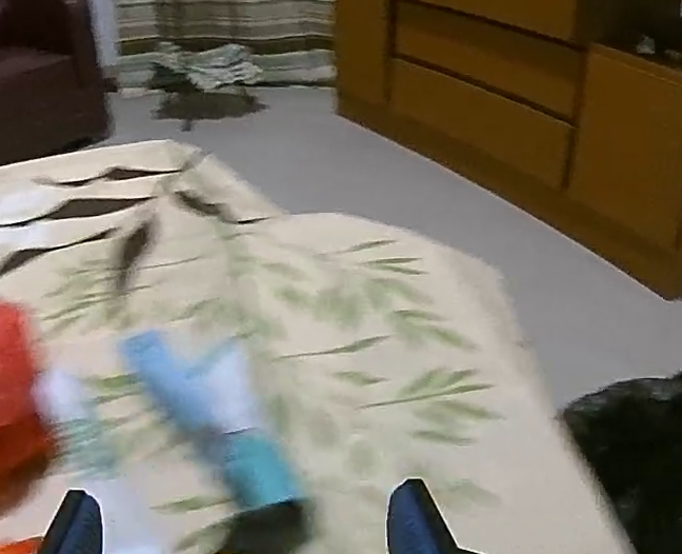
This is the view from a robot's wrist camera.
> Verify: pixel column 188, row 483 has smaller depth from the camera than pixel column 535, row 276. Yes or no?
Yes.
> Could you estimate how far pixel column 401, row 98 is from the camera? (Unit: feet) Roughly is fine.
6 ft.
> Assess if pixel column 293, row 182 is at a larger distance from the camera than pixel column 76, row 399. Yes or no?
Yes.
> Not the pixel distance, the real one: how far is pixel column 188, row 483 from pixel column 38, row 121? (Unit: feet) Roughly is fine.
6 ft.
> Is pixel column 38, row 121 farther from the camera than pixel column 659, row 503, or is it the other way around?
Pixel column 38, row 121.
